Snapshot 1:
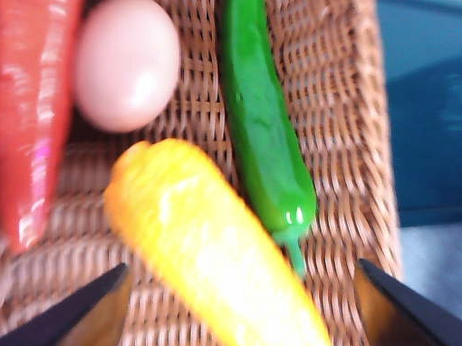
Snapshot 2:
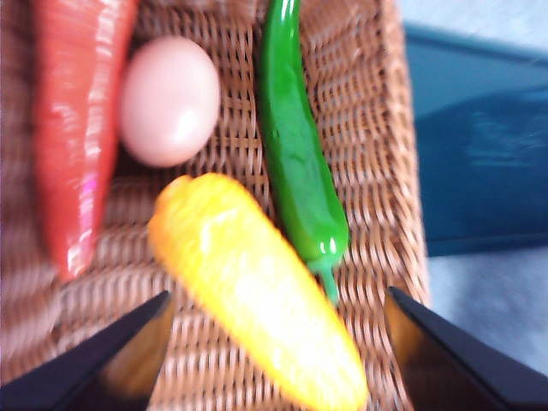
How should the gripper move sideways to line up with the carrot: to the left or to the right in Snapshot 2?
left
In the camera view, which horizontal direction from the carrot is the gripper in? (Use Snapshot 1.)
right
